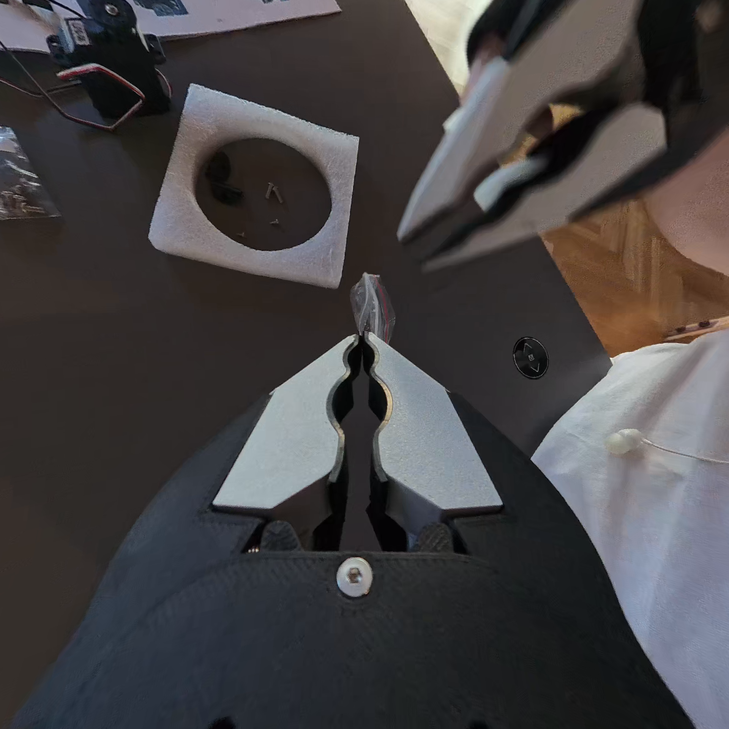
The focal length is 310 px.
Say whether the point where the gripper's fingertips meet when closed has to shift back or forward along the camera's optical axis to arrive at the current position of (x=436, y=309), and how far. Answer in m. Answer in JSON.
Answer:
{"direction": "forward", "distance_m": 0.084}

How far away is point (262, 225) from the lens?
212mm

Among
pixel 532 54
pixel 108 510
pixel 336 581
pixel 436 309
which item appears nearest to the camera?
pixel 336 581

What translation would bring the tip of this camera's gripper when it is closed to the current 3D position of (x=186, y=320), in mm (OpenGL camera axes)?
(-109, 13, -36)

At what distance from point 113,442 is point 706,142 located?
30.6 centimetres

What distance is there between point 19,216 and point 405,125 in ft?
0.897

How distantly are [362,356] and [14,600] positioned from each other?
0.669ft

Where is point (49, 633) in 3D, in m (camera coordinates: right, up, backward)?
(-0.152, -0.130, -0.148)

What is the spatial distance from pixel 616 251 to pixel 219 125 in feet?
7.673

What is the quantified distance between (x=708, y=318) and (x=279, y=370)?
9.341 feet

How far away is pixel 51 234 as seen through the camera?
0.583 feet

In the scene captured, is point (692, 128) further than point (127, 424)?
No

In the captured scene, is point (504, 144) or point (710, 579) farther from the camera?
point (710, 579)

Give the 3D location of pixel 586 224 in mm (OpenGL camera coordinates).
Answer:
(1305, 822, -1802)

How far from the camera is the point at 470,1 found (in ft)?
4.856

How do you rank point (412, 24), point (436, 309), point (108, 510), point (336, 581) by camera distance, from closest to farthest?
point (336, 581), point (108, 510), point (436, 309), point (412, 24)

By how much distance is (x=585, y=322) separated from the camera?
0.898ft

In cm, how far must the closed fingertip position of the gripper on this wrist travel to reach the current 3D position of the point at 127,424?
14.2

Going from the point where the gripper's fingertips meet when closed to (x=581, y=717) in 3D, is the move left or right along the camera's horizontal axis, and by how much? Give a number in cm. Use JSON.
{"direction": "right", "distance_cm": 2.7}

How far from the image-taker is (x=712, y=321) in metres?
1.684

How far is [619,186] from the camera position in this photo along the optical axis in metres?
0.125

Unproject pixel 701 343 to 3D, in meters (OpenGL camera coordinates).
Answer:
(0.235, 0.015, -0.213)

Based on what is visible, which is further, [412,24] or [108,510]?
[412,24]

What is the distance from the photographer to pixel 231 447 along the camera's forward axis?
78mm

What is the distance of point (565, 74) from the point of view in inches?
4.05

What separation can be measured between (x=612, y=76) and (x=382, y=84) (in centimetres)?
20.9

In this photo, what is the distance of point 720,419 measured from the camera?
0.170 metres
